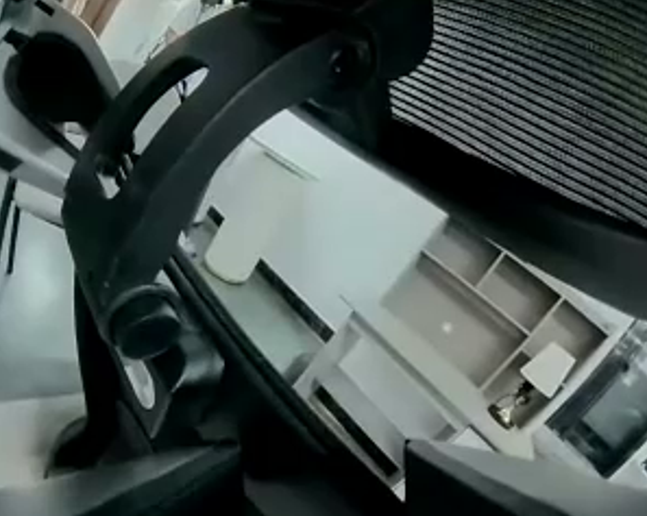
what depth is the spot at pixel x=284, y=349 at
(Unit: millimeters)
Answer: 1559mm
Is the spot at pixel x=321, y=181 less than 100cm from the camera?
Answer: No
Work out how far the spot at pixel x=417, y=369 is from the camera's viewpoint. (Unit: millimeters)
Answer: 1141mm
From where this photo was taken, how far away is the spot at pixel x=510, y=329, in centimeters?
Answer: 132.3cm
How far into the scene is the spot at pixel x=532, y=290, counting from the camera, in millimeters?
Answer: 1282mm
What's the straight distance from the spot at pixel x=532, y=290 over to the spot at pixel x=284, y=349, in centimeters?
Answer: 117.0cm
